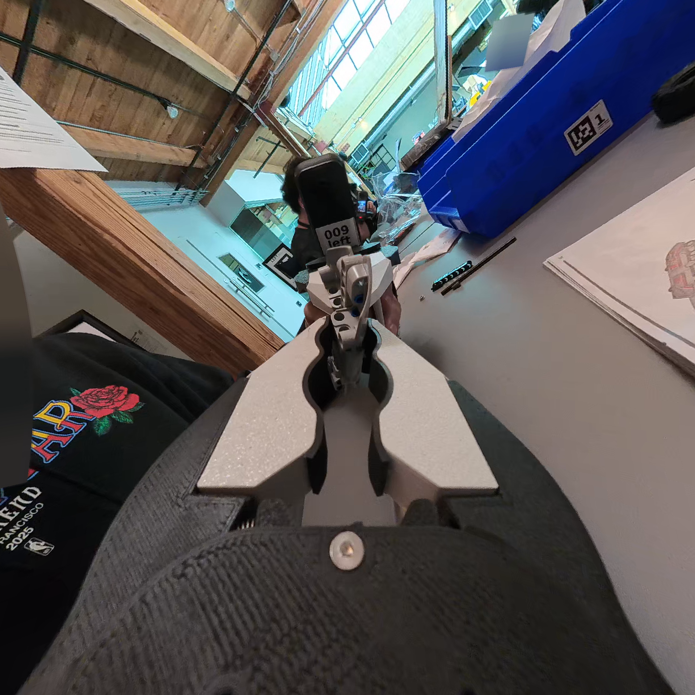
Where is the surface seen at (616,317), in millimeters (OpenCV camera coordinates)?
(149, -17, 162)

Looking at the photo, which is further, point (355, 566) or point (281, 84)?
point (281, 84)

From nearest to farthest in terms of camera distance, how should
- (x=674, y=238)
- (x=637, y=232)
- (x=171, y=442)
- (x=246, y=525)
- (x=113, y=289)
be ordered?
(x=246, y=525) < (x=674, y=238) < (x=637, y=232) < (x=171, y=442) < (x=113, y=289)

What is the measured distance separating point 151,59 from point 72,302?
2.597 meters

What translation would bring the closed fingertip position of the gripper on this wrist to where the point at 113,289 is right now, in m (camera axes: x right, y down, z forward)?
(-0.655, -0.147, 0.662)

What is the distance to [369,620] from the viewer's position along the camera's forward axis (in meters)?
0.042

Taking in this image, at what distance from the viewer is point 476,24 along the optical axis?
14.701 ft

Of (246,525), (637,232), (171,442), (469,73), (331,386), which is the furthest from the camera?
(469,73)

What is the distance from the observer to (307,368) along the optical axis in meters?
0.099

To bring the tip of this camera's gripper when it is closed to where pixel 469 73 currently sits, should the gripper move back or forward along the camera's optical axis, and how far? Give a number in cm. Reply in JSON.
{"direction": "forward", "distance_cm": 385.8}

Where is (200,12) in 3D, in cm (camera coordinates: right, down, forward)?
(-150.4, -342.9, 298.8)

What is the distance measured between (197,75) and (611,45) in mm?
4893

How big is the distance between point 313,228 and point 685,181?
0.272 m

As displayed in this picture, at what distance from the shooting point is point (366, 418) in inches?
11.14

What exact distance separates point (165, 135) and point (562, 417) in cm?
530.3

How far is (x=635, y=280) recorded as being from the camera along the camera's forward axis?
0.168 m

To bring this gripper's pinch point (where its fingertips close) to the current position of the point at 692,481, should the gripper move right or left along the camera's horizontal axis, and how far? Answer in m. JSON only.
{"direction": "right", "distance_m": 0.116}

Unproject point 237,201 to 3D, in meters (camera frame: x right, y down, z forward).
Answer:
(-1.825, -2.420, 4.843)

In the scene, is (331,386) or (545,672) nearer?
(545,672)

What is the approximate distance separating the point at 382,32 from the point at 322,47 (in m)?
1.018

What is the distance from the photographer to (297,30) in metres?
3.731

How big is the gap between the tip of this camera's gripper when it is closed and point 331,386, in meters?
0.256

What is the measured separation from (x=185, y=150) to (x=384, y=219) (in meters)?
4.730

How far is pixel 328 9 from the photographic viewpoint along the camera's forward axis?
3804 mm

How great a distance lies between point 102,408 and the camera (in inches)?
11.45

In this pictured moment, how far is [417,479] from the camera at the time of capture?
65 millimetres

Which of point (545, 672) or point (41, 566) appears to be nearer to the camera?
point (545, 672)
